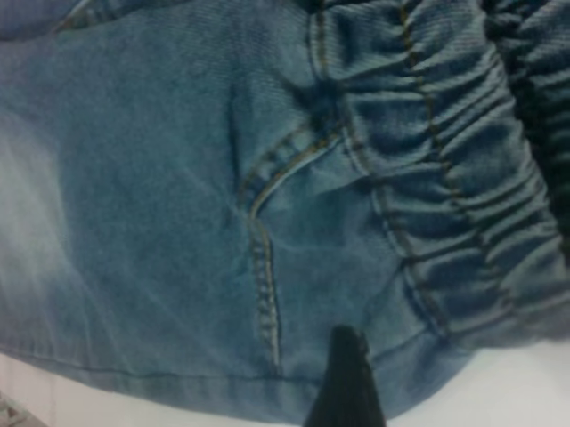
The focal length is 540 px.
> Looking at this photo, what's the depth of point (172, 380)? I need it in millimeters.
approx. 274 mm
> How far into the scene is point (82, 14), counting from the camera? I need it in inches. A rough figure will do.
approx. 9 in
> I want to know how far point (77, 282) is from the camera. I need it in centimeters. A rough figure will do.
approx. 32 cm
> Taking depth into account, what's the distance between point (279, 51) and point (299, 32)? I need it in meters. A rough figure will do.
approx. 0.01 m
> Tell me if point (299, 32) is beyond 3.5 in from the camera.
yep
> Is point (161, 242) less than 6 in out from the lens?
nope
